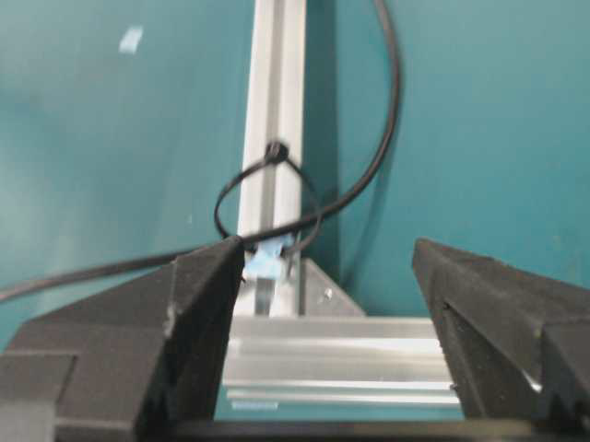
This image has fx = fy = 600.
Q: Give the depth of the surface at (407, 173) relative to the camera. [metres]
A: 0.330m
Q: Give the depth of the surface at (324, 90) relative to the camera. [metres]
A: 0.359m
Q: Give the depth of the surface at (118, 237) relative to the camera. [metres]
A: 0.306m
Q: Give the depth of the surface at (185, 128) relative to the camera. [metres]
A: 0.343m
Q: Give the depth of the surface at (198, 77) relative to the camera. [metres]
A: 0.364m
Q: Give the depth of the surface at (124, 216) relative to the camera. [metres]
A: 0.313m
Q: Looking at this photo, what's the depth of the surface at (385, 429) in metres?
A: 0.072m
